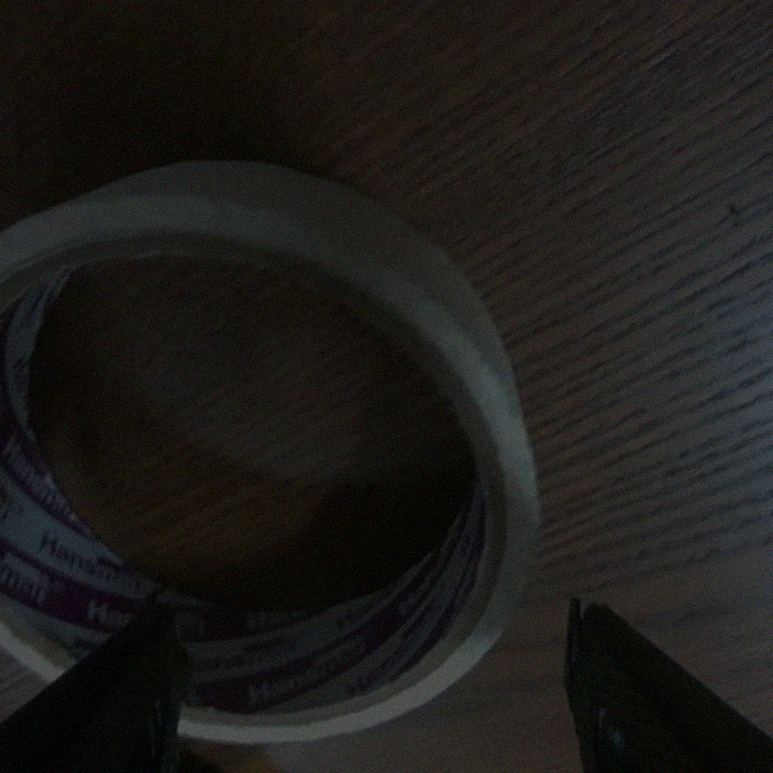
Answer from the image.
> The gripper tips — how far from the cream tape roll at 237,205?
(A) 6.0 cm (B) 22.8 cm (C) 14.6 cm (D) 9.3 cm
A
